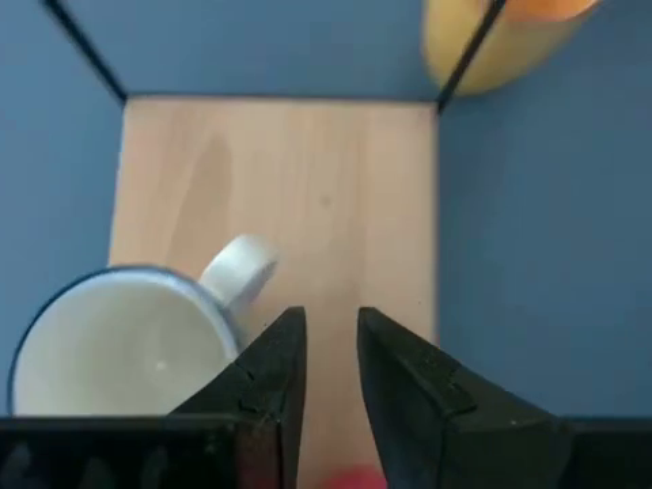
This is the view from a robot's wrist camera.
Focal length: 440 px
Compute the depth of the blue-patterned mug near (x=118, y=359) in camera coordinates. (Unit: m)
0.159 meters
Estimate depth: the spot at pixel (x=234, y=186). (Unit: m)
0.264 meters
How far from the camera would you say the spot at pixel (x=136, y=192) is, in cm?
26.0 centimeters
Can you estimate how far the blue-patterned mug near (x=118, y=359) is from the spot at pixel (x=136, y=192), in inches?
5.2 inches
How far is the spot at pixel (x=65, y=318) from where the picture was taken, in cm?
14.7 centimeters
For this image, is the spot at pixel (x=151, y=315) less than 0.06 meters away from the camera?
no
